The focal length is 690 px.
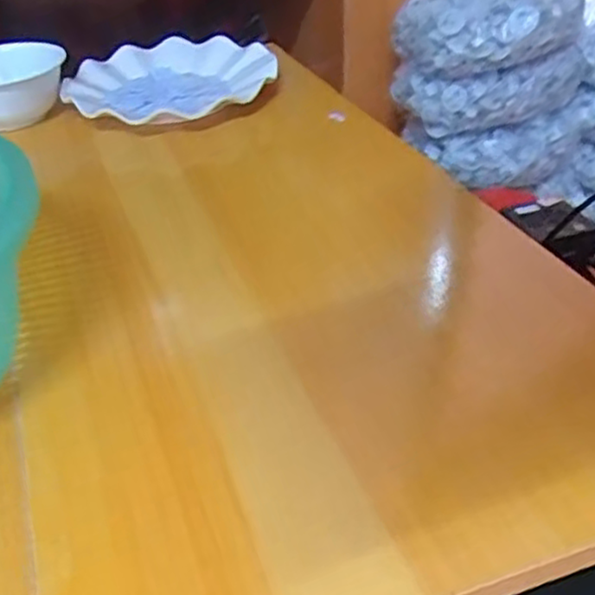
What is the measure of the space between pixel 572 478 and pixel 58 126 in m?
0.50

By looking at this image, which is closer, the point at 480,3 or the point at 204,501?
the point at 204,501

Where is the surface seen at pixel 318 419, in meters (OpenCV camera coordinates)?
(0.009, 0.054, 0.314)

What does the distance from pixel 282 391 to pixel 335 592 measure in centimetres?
10.2

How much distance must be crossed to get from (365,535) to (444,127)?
0.76 m

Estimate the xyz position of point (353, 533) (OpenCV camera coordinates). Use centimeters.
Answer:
(2.0, 8.8, 26.5)

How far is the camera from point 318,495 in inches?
11.10

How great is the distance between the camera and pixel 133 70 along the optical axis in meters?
0.66

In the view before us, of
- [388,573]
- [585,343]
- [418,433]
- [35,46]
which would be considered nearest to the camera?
[388,573]

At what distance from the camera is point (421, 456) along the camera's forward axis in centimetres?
30.0

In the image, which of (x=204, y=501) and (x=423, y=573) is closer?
(x=423, y=573)

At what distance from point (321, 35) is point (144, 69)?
0.57 meters

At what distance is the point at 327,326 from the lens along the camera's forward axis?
14.16 inches

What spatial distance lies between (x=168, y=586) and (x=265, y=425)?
3.33 inches

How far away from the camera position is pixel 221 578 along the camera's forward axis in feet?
0.83

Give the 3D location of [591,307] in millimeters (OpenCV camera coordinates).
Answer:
(153, 5, 382)

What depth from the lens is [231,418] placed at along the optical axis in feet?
1.03

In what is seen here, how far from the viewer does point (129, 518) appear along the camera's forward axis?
0.27m

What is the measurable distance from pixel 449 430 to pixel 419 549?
67 mm

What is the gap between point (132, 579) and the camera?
251 millimetres

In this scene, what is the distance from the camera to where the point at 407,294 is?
1.249 feet

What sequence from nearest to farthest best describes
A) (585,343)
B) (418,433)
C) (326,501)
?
(326,501) → (418,433) → (585,343)

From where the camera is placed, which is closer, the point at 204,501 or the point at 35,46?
the point at 204,501
